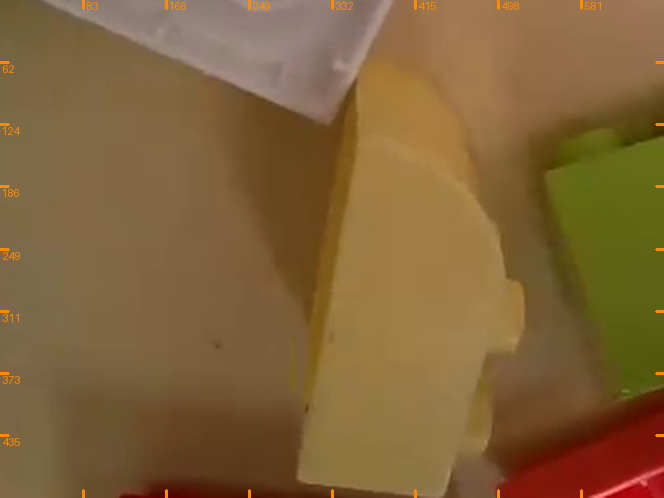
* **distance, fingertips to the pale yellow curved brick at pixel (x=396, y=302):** 19 mm
